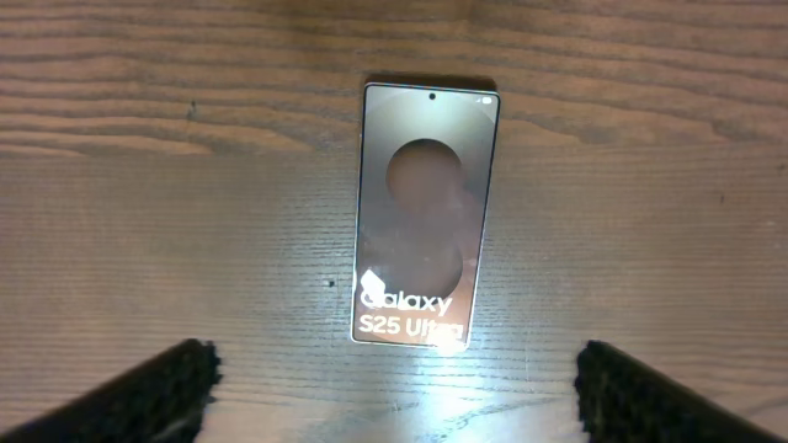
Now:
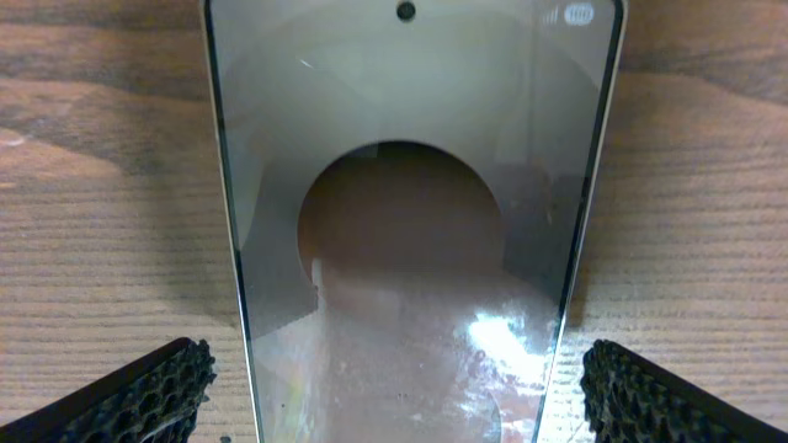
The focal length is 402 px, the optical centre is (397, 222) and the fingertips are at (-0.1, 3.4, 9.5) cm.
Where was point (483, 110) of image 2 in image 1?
[455, 130]
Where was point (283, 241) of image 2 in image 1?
[380, 174]
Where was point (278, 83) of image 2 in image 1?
[383, 117]
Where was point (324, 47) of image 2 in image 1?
[403, 106]
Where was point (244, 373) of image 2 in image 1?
[352, 244]
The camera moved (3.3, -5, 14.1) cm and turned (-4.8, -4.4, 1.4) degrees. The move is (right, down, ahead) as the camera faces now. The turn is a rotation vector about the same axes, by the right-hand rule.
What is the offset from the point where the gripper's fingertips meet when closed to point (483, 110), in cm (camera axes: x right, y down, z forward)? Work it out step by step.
Match in image 1: (455, 130)
Lens distortion: small, but the parallax is too slight for a reliable depth
Depth by eye ≈ 8.4 cm
Right of the camera = (x - centre x) · depth / focal length = (483 - 397) · 8.4 / 402 = 1.8 cm
Down from the camera = (y - centre y) · depth / focal length = (110 - 222) · 8.4 / 402 = -2.3 cm
Offset = (right, down, depth) - fingertips = (1.8, -2.3, 8.4) - (-0.1, 3.4, 9.5) = (1.9, -5.7, -1.1) cm
Between the fingers? no
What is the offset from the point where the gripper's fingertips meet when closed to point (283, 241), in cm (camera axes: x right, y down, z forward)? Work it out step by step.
Match in image 1: (380, 174)
Lens distortion: small
With the camera's turn undone = (380, 174) rotated by (4.8, 4.4, -1.4) degrees = (409, 139)
Shift in x = 409 - 283 = 126 px
Pixels from centre = 409 - 397 = 12 px
Depth = (focal length · move right - pixels from centre · move ahead) / shift = (402 · 3.3 - 12 · 14.1) / 126 = (1326.6 - 169.2) / 126 = 1157.4 / 126 = 9.2 cm
Right of the camera = (x - centre x) · depth / focal length = (283 - 397) · 9.2 / 402 = -2.6 cm
Down from the camera = (y - centre y) · depth / focal length = (241 - 222) · 9.2 / 402 = 0.4 cm
Offset = (right, down, depth) - fingertips = (-2.6, 0.4, 9.2) - (-0.1, 3.4, 9.5) = (-2.5, -3.0, -0.3) cm
Between the fingers? no
